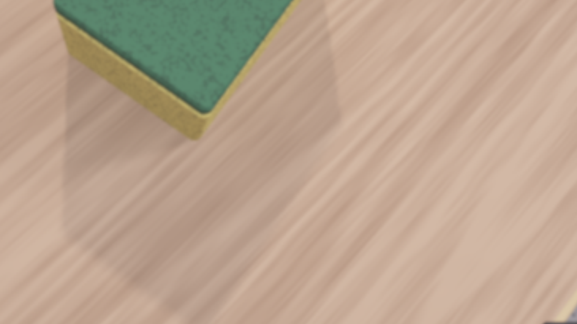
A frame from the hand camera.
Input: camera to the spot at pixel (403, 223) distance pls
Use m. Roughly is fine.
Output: around 0.23 m
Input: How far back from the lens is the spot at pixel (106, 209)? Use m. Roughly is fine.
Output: around 0.20 m
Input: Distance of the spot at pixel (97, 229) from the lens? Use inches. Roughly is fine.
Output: around 8 in
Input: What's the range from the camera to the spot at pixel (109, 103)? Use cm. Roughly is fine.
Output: around 21 cm
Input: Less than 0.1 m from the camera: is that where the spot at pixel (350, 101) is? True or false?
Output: false
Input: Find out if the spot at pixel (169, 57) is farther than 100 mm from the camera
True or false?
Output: true
